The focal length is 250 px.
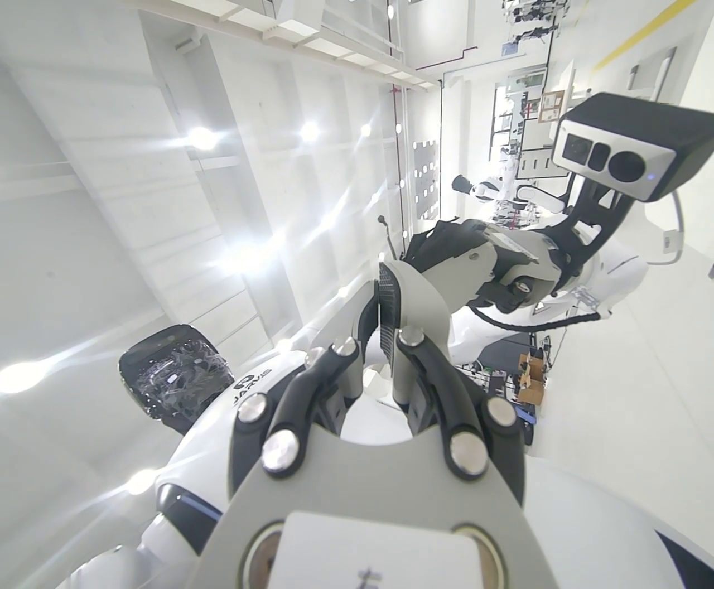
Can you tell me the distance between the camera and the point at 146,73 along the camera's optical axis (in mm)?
3282

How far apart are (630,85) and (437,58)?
16.662 ft

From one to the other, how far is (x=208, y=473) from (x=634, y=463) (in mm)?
2356

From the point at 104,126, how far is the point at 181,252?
5.634ft

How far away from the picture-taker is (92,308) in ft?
11.056

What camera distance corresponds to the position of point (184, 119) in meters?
3.761

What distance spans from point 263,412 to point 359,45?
6.745 m

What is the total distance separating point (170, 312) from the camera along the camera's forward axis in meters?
3.913

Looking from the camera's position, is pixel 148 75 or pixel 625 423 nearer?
pixel 625 423

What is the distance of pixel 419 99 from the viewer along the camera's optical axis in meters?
6.633

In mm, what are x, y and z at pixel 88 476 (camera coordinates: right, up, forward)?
(-3868, -2677, 3279)

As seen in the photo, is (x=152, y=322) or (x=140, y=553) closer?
(x=140, y=553)

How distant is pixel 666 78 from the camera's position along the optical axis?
1.708m

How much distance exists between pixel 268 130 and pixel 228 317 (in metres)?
3.453

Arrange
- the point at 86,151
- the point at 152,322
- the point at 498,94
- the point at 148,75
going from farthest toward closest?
the point at 498,94
the point at 152,322
the point at 148,75
the point at 86,151

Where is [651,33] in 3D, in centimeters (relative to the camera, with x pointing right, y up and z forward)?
(218.9, 193.9, 196.4)

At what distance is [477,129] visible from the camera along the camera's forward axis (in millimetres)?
6237

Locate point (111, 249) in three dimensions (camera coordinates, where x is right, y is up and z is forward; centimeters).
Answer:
(-366.8, 35.5, 342.6)

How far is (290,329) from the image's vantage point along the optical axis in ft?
18.412

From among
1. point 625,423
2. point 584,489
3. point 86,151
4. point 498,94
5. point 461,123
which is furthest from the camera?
point 461,123

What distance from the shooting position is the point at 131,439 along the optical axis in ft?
11.814

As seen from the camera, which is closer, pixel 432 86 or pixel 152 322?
pixel 152 322

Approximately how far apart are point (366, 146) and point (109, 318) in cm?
590.1
